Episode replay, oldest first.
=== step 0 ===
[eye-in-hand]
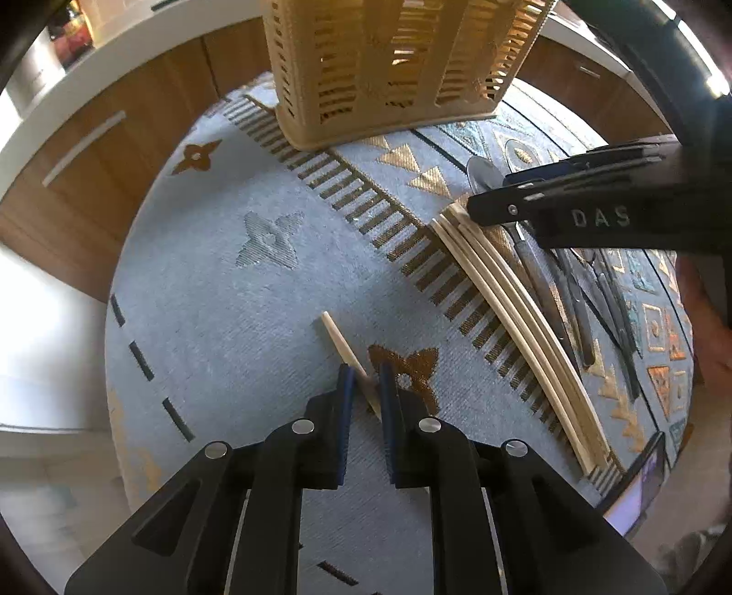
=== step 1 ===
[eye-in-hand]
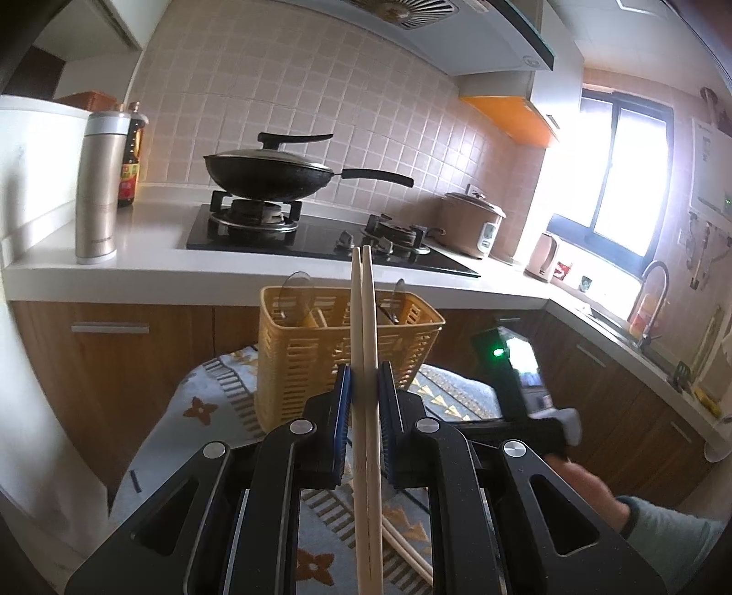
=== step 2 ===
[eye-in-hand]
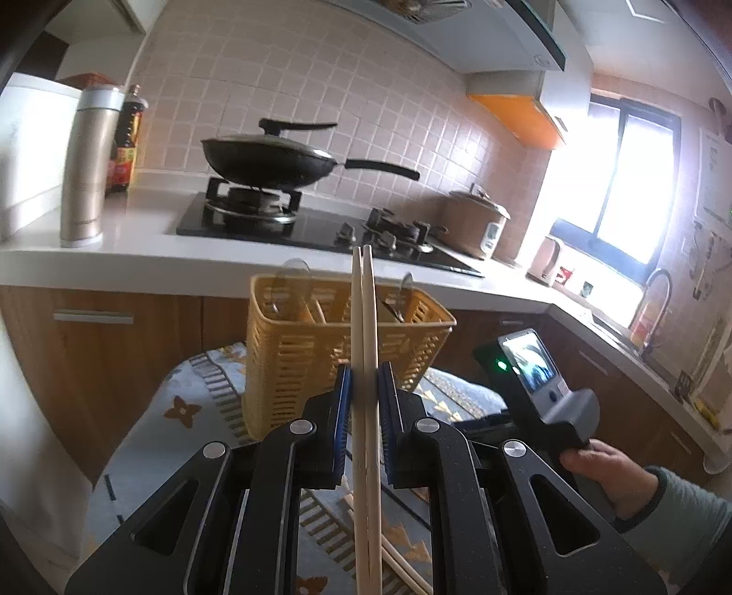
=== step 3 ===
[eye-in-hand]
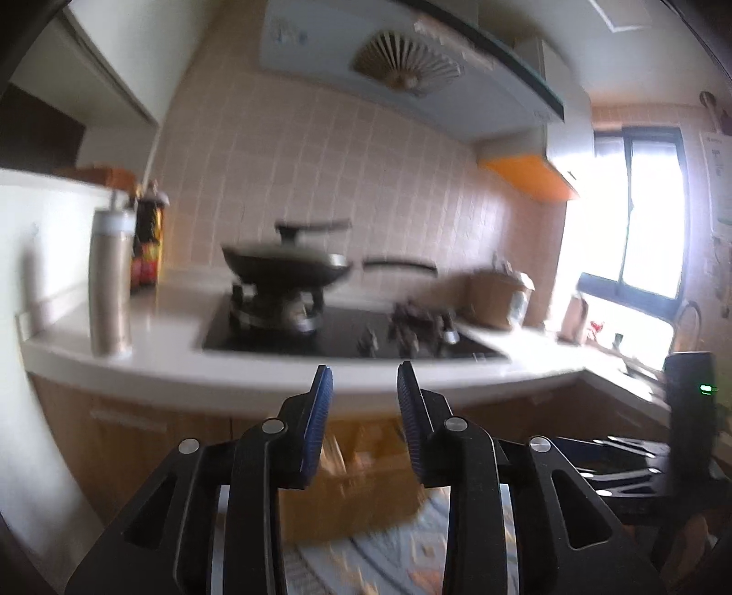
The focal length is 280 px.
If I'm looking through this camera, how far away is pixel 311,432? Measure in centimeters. 8.0
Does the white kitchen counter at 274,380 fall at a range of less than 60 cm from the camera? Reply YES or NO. YES
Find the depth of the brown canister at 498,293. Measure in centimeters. 99.6
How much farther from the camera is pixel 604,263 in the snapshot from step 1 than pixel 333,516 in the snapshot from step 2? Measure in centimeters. 92.9
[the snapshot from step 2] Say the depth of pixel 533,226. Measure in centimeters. 127.1
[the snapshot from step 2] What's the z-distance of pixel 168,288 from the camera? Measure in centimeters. 28.4
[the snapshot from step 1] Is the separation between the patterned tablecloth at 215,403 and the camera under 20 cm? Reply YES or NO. NO
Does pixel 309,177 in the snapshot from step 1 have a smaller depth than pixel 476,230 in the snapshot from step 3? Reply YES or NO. YES
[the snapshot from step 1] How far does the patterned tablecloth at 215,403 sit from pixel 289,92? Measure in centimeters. 90.2
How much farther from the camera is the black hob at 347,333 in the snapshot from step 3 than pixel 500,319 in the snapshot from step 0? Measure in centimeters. 48.8
